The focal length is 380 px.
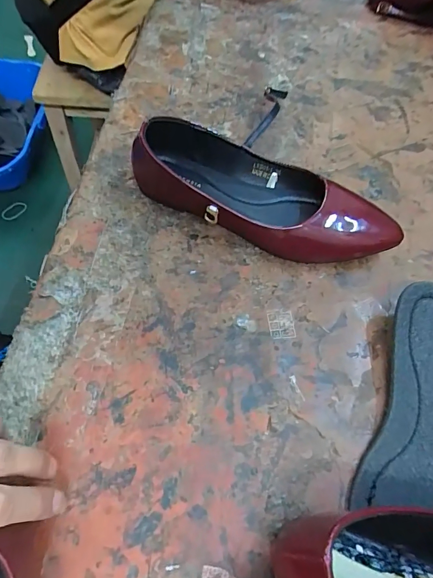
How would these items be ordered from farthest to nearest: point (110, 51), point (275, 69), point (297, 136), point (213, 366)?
point (110, 51), point (275, 69), point (297, 136), point (213, 366)

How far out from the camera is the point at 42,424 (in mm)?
264

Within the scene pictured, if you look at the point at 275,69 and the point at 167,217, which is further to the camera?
the point at 275,69

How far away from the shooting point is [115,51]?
645mm

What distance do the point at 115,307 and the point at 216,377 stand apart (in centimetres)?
9.9

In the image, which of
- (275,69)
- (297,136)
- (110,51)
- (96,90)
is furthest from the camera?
(96,90)

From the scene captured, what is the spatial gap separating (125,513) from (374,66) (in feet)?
1.780

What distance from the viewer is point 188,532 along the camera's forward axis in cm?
24.2

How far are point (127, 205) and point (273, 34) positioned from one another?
0.326 metres

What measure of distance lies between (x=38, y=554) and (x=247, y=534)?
0.127 meters

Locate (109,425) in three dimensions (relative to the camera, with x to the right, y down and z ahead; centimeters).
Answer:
(-7.5, 9.6, 26.9)

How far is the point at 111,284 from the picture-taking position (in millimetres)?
318

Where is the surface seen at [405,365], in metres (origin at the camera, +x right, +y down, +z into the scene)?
(0.139, 0.056, 0.280)

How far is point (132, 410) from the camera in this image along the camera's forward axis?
0.901ft

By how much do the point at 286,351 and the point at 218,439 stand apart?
8.4 centimetres

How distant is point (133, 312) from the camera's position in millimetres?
309

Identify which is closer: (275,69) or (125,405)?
(125,405)

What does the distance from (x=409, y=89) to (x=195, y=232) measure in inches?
12.92

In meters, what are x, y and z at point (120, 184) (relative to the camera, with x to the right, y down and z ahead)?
(-0.092, -0.100, 0.367)

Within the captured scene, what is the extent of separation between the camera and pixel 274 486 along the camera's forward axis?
256 mm

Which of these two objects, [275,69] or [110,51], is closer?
[275,69]

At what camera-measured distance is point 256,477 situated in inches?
10.16

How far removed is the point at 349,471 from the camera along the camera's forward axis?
263mm
